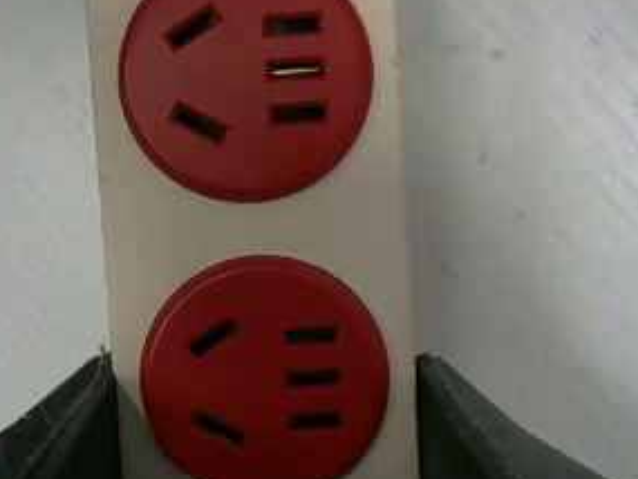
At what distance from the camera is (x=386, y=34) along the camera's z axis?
0.126 meters

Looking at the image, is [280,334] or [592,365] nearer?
[280,334]

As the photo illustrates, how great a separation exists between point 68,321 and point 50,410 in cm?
8.9

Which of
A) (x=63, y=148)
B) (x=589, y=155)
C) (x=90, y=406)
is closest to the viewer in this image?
(x=90, y=406)

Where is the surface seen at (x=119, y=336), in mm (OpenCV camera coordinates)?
(-29, 14, 128)

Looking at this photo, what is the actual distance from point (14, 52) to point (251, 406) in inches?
4.62

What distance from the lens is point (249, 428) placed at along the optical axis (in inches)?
4.94

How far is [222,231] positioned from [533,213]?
0.075 meters

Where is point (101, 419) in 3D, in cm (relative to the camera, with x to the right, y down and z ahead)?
(-2.9, 2.4, 11.5)

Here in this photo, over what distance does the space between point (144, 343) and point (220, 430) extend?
0.017m

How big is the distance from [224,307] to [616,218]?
8.6cm

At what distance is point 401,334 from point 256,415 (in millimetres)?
24

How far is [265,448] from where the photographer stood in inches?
4.94

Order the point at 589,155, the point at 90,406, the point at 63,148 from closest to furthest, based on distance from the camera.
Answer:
the point at 90,406 < the point at 589,155 < the point at 63,148

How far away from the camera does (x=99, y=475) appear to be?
0.361 feet

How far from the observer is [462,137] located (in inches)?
7.03

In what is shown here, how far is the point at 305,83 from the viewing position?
123mm

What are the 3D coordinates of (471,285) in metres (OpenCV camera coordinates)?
(0.031, 0.009, 0.179)

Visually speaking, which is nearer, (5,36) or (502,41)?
(502,41)

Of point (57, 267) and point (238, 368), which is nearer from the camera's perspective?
point (238, 368)

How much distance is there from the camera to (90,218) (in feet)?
0.650

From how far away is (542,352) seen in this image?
0.580 ft

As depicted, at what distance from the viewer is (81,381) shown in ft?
0.419
